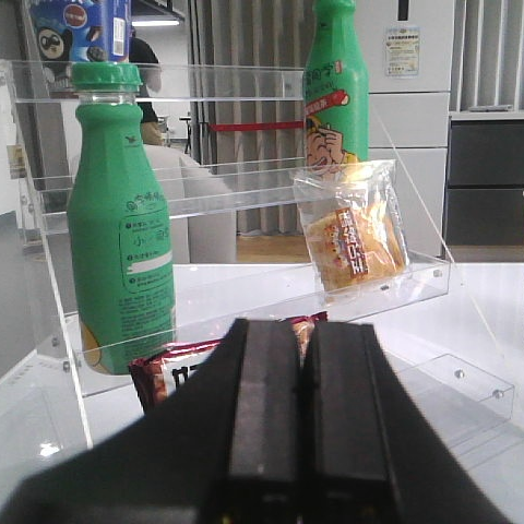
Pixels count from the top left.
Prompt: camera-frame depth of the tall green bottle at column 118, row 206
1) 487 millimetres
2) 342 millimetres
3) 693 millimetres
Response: 2

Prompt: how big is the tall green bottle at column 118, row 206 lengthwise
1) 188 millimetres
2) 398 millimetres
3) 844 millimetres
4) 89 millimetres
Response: 1

